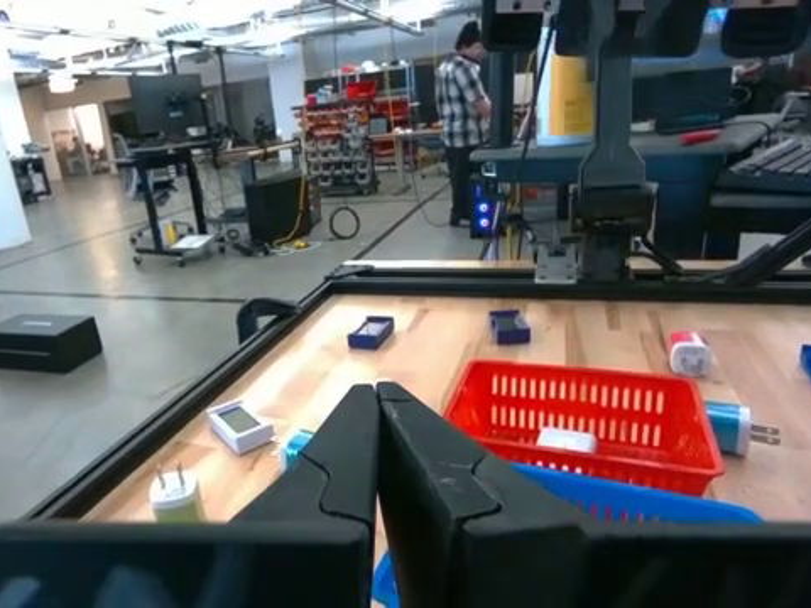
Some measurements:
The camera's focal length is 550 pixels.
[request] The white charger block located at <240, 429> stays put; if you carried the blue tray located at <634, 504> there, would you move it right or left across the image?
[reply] left
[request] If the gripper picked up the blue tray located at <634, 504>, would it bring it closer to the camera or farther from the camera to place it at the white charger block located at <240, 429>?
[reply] farther
